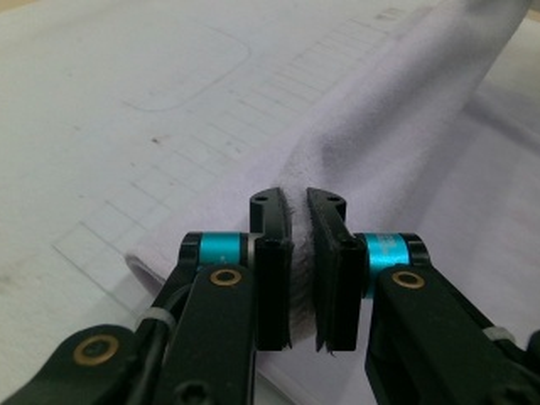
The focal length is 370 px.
**Please tell me the depth of the towel near (407,127) as seen from the camera. In metres, please. Digits only.**
0.187

**depth from camera for the spot at pixel (226,176)
In metres, please. Digits only.**
0.240

**What's the front-to-back distance from the spot at pixel (454,250) to the spot at pixel (179,117), relative to the camera? In metres, please. Digits only.**
0.048

**the depth at the spot at pixel (215,22)? In metres, please. Digits only.**
0.387

**Looking at this photo, what's the depth of the spot at pixel (404,270)? In metres, please. Digits only.**
0.076

**Compared with the spot at pixel (68,196), is the spot at pixel (147,297) farther from the camera?**
No

